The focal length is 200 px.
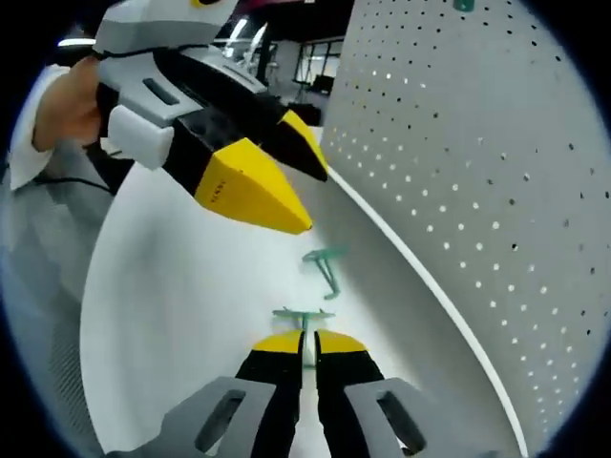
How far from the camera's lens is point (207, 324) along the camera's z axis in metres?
0.13

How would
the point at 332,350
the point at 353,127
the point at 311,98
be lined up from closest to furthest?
the point at 332,350
the point at 353,127
the point at 311,98

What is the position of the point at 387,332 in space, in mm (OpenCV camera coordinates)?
(65, 81, 147)

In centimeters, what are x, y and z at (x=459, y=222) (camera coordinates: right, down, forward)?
(13.9, -1.2, 14.9)

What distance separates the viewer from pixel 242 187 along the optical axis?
0.07 meters

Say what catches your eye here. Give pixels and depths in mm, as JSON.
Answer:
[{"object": "white pegboard", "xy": [476, 191], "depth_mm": 126}, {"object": "white table", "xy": [172, 315], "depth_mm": 122}, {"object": "green hook", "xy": [304, 318], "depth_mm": 141}]

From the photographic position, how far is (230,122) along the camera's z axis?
0.220ft

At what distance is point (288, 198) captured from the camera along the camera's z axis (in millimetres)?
78

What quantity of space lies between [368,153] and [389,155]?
0.04 meters

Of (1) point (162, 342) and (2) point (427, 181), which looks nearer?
(1) point (162, 342)

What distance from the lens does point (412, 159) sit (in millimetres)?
182

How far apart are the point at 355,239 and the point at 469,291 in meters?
0.14

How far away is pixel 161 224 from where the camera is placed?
0.18 meters

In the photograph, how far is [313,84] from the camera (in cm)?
227.5

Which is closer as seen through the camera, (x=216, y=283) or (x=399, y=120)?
(x=216, y=283)

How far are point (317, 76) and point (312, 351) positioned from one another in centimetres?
311.8

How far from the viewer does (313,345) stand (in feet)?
0.43

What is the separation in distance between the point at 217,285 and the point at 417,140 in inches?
9.20
